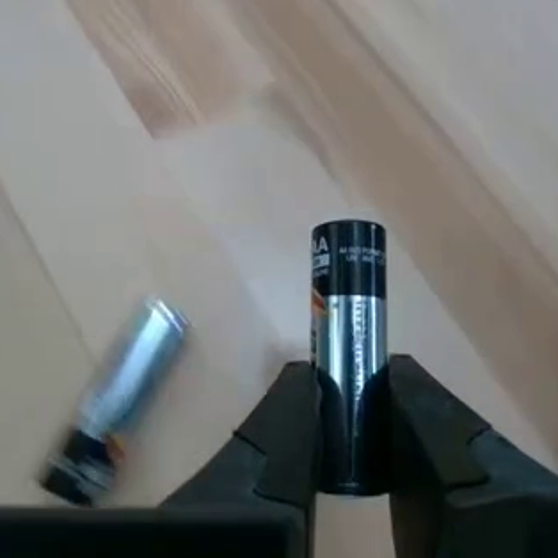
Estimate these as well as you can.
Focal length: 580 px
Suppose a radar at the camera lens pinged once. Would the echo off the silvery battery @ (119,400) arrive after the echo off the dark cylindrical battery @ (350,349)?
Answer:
yes
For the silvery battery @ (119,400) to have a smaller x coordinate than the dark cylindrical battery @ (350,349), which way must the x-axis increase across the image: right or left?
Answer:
right
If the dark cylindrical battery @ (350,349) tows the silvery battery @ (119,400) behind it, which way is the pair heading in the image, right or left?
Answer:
right
